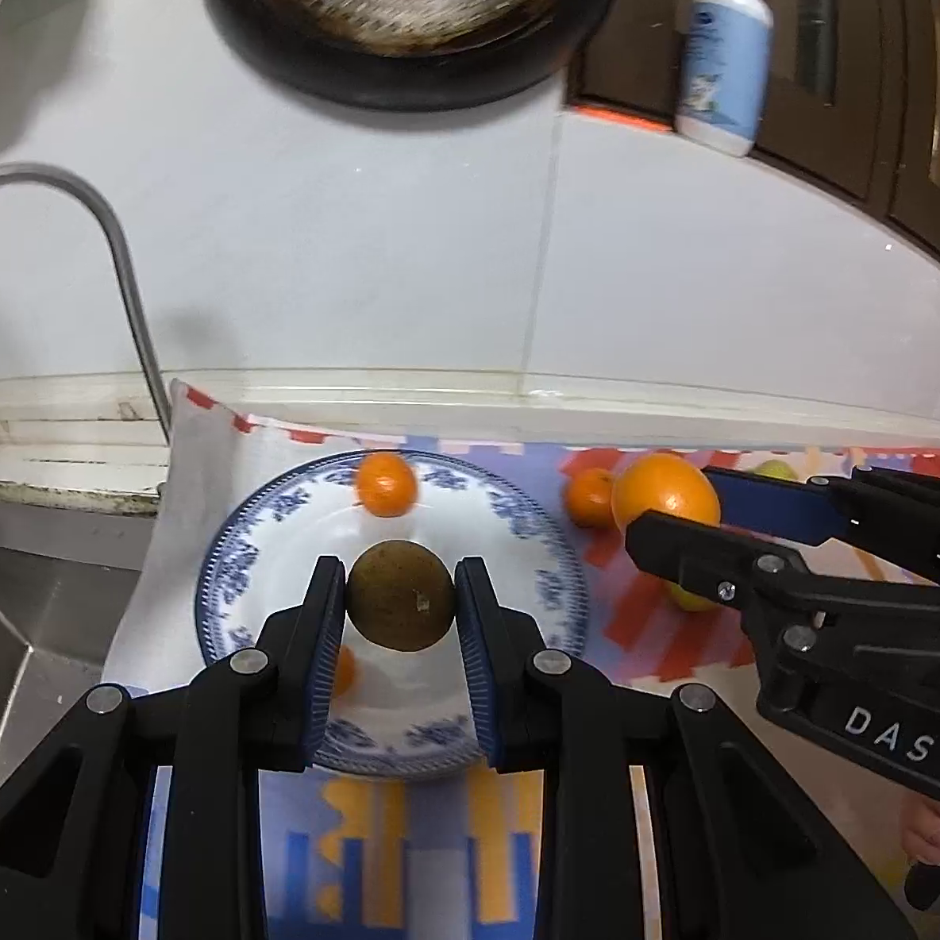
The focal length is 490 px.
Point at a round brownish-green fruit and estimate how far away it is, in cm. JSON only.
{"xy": [398, 583], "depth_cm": 11.1}
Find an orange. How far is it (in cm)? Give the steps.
Position in the image: (385, 475)
Edge pixels: (386, 451), (386, 517)
Span in pixels = 517 - 451 = 66 px
Real span ≈ 4.1 cm
Distance from the camera = focal length · real span / span in pixels = 490 · 4.1 / 66 = 30.4 cm
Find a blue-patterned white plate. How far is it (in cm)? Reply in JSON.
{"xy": [402, 722], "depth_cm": 20.7}
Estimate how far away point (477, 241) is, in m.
0.282
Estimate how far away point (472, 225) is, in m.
0.275
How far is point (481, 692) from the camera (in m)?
0.080
